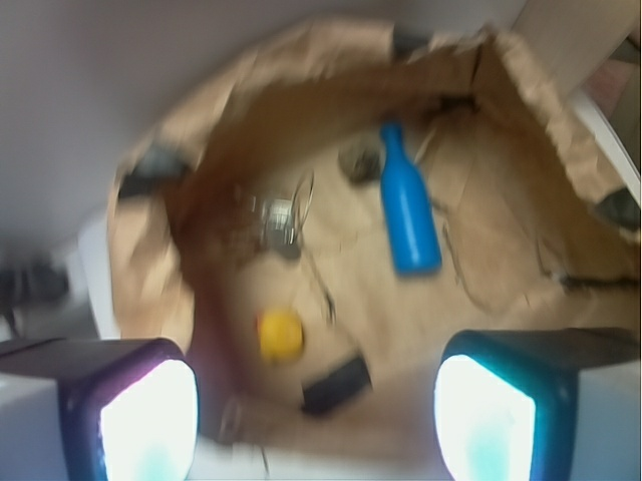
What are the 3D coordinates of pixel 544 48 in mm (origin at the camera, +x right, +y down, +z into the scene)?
(183, -150, 231)

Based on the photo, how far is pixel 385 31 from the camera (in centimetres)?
15.1

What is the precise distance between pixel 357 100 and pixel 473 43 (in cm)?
10.0

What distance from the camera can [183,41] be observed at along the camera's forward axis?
0.602 ft

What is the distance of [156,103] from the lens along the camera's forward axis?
20.9 centimetres

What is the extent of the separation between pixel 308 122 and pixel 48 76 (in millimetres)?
161

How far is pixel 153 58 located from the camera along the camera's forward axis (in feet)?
0.60

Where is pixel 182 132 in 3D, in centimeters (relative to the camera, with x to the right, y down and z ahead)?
(-5.9, -5.4, 15.6)

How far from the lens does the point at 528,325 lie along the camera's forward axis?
0.21 metres

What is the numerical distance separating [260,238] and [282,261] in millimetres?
24

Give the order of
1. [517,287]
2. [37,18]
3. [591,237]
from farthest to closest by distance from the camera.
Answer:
[517,287], [591,237], [37,18]

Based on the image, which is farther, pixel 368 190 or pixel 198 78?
pixel 368 190

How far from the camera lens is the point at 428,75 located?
184 mm

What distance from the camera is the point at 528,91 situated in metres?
0.14

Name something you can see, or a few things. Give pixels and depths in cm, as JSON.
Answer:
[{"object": "yellow duck", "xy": [280, 335], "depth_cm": 21.8}, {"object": "keys", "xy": [280, 215], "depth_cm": 25.1}]

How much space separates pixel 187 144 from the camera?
0.514 ft

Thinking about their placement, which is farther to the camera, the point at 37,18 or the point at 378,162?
the point at 378,162

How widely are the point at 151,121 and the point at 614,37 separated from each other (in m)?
0.30
